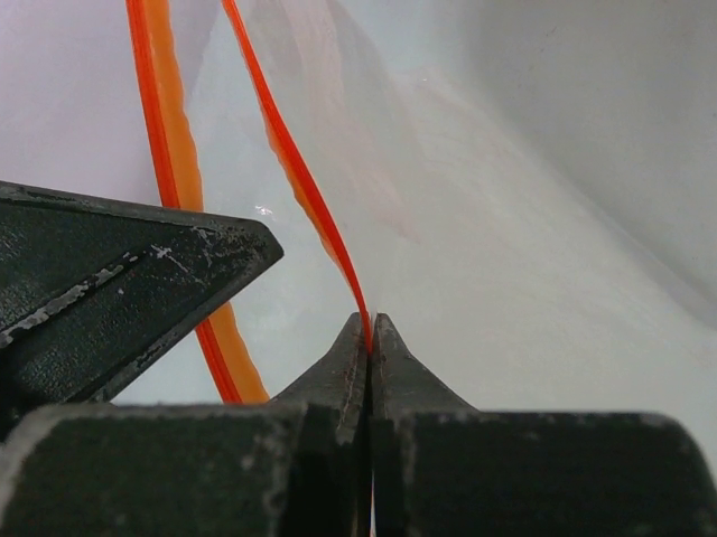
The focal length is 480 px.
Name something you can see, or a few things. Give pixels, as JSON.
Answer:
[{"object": "orange zipper", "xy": [290, 165]}, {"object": "clear zip-top bag", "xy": [520, 223]}]

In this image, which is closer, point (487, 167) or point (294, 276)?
point (487, 167)

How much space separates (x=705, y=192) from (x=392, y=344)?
0.252m

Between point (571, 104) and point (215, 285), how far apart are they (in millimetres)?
296

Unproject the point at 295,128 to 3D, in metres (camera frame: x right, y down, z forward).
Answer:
(-0.065, -0.145, 0.500)

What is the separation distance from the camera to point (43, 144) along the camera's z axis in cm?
57.1

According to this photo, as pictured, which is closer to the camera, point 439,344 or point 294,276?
point 439,344

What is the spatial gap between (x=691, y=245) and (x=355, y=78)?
0.325 m

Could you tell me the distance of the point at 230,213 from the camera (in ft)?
1.775

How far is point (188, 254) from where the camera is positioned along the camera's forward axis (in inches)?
5.13

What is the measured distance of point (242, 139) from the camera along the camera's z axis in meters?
0.559

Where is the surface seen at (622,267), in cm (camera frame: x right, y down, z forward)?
(16.0, 0.0, 28.6)

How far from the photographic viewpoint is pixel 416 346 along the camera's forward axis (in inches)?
14.23

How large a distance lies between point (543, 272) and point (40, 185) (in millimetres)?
571

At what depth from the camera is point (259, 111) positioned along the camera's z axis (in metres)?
0.551

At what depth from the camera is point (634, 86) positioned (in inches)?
12.01

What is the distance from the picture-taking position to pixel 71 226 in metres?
0.119

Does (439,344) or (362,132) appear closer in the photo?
(439,344)
